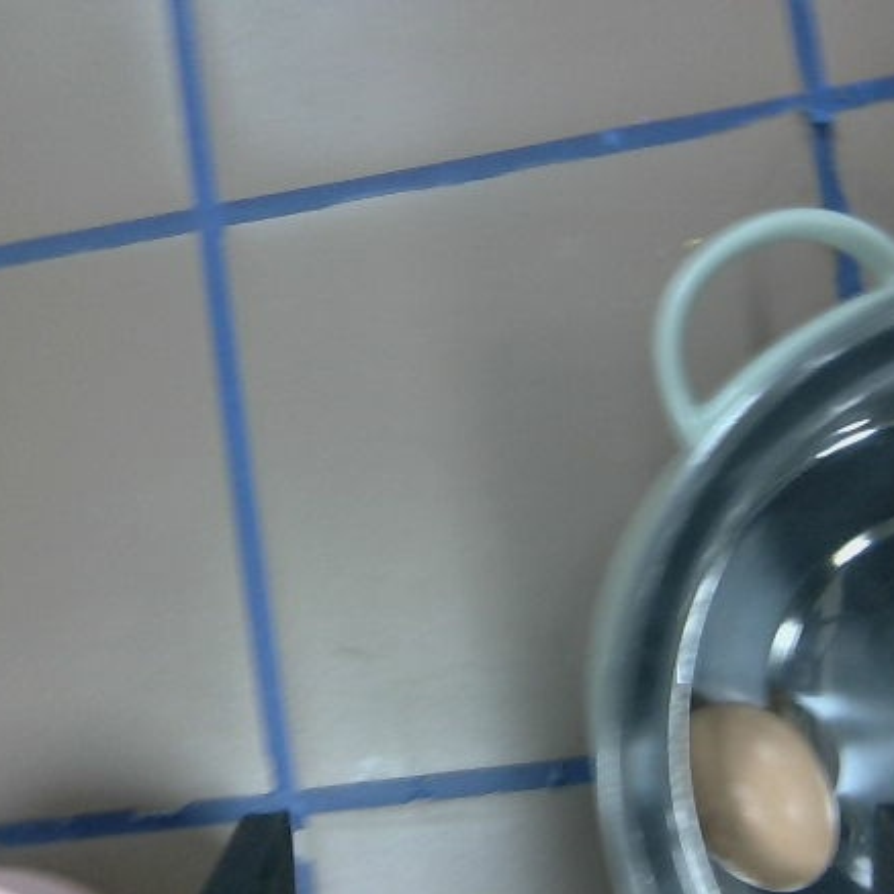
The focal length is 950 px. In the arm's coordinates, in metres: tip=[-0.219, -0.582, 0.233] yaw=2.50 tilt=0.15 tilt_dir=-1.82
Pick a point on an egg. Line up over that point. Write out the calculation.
Egg: at (764, 792)
Spot straight below the gripper: (566, 649)
Gap right in the image ≈ 0.060 m
Gap up in the image ≈ -0.032 m
Image right, in the arm's axes = (cos(yaw), sin(yaw)) = (cos(2.50), sin(2.50)) = (-0.801, 0.598)
Image up, in the arm's axes = (-sin(yaw), cos(yaw)) = (-0.598, -0.801)
Move = gap right * image right + gap up * image up = 0.060 * (-0.801, 0.598) + (-0.032) * (-0.598, -0.801) = (-0.029, 0.062) m
New position = tip + move = (-0.219, -0.582) + (-0.029, 0.062) = (-0.248, -0.520) m
Length of the move = sqrt((-0.029)^2 + 0.062^2) = 0.068 m
Lined up already (within 0.02 m)? 0.068 >= 0.02, so no
